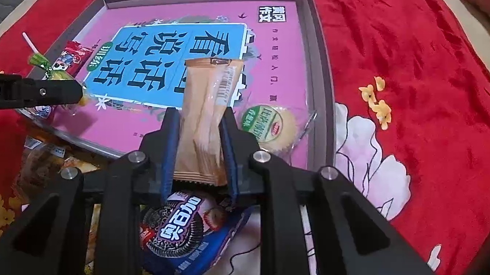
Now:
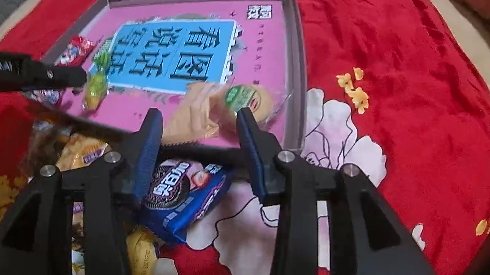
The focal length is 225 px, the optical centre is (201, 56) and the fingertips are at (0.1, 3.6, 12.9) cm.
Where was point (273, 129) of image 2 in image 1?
[294, 154]
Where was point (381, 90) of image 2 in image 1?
[403, 102]
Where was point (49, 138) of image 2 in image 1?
[42, 160]
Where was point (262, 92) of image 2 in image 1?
[283, 113]
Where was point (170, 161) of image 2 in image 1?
[179, 195]
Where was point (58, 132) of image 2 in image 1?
[51, 153]
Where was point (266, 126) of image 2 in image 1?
[290, 153]
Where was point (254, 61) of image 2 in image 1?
[270, 72]
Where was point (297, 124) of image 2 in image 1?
[324, 147]
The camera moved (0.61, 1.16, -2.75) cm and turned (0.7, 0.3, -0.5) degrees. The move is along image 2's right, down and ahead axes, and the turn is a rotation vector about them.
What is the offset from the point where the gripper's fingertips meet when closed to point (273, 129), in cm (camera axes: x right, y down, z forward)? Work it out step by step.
Same point in image 1: (294, 154)
Lens distortion: too large to triangulate
Estimated depth: about 15.2 cm
Right of the camera: about 5.2 cm
Down from the camera: about 5.3 cm
Offset = (right, down, depth) - fingertips = (5.2, 5.3, 15.2) - (0.1, 3.6, 12.9) = (5.1, 1.7, 2.3) cm
Between the fingers? no
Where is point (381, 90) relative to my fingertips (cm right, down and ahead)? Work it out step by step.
Same point in image 1: (403, 102)
Lens distortion: too large to triangulate
Estimated depth: about 16.2 cm
Right of the camera: about 17.2 cm
Down from the camera: about 3.2 cm
Offset = (right, down, depth) - fingertips = (17.2, 3.2, 16.2) - (0.1, 3.6, 12.9) = (17.1, -0.4, 3.3) cm
Between the fingers? no
